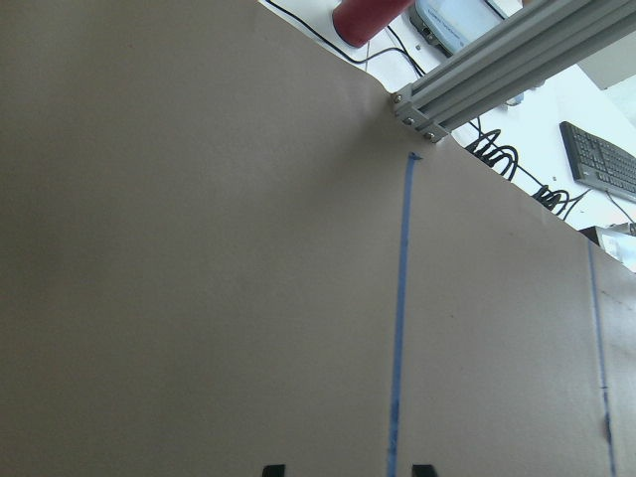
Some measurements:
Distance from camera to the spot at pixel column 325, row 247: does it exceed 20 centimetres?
yes
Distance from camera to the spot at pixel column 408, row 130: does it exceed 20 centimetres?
yes
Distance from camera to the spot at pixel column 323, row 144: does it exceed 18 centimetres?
yes
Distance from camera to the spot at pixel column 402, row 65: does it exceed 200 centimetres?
no
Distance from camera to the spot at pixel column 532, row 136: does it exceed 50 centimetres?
yes
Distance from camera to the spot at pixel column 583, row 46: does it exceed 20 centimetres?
yes
